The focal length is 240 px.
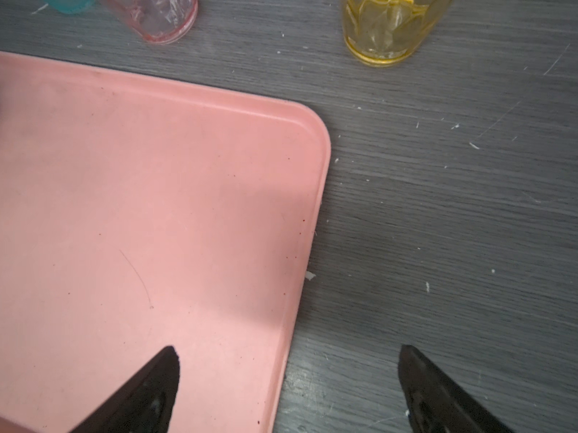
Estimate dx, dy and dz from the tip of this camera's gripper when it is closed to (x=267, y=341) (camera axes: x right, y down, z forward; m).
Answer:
(-0.015, 0.029, 0.072)

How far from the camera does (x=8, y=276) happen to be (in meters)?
0.198

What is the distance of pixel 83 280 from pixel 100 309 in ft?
0.087

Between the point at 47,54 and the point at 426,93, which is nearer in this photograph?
the point at 426,93

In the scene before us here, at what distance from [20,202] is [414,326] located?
0.320 meters

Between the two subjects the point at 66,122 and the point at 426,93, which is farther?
the point at 66,122

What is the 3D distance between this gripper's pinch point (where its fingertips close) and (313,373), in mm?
83

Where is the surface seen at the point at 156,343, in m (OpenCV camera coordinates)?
(-0.095, 0.086, 0.175)

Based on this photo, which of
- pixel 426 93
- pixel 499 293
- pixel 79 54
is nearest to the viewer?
pixel 499 293

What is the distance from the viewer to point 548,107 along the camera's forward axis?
163 millimetres

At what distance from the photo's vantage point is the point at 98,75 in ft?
0.676

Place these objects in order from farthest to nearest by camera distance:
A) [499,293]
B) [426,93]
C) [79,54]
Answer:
[79,54]
[426,93]
[499,293]

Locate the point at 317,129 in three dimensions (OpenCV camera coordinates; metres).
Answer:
(0.020, -0.059, 0.174)

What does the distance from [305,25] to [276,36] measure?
24mm

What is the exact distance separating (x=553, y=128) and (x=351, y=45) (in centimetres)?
14.7

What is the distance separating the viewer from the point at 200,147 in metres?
0.190

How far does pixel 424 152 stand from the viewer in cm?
16.9

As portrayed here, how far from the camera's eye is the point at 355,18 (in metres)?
0.155

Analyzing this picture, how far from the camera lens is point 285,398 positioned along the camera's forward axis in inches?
6.33

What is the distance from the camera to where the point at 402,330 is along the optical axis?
0.513 ft

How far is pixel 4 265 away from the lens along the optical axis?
7.84 inches

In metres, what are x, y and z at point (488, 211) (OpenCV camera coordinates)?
(0.132, -0.003, 0.159)

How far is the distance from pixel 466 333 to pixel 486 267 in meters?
0.041

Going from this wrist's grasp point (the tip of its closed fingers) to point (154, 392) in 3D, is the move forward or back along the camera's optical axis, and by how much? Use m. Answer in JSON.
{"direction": "back", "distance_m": 0.018}

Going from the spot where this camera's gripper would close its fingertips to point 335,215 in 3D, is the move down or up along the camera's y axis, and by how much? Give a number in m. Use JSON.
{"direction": "up", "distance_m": 0.051}

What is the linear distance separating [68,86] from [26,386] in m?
0.230
